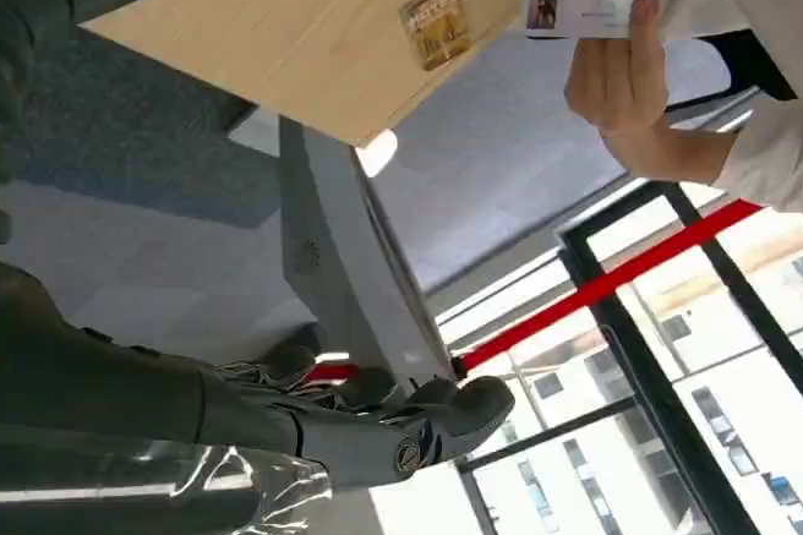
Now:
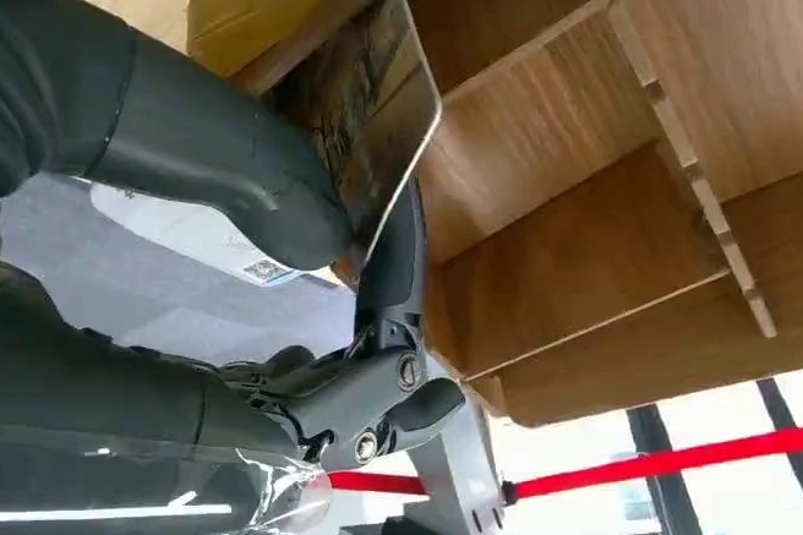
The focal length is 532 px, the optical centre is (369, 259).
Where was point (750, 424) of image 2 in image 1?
[696, 274]
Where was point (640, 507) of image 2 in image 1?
[613, 378]
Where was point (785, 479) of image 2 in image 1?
[734, 315]
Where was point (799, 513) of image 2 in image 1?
[751, 342]
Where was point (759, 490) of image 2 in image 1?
[714, 332]
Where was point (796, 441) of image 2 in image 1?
[699, 232]
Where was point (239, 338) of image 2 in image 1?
[182, 307]
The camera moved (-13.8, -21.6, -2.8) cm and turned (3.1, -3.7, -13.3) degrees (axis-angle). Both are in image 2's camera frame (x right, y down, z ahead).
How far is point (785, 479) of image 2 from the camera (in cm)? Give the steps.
Match in image 1: (734, 315)
Lens distortion: small
Without the rotation = (734, 315) rotated by (-3.1, 3.7, 13.3) degrees = (763, 439)
Shift in y = 439 - 479 = -40 px
Pixels from centre = 439 - 259 = 180 px
Depth = (focal length · move down - pixels from centre · move ahead) / shift = (532 · (-21.6) - 180 · (-2.8)) / (-40) = (-11491.2 - (-504)) / (-40) = -10987.2 / (-40) = 274.7 cm
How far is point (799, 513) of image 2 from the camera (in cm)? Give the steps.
Match in image 1: (751, 342)
Lens distortion: small
Without the rotation = (751, 342) rotated by (-3.1, 3.7, 13.3) degrees = (776, 472)
Shift in y = 472 - 513 = -41 px
Pixels from centre = 472 - 259 = 213 px
Depth = (focal length · move down - pixels from centre · move ahead) / shift = (532 · (-21.6) - 213 · (-2.8)) / (-41) = (-11491.2 - (-596.4)) / (-41) = -10894.8 / (-41) = 265.7 cm
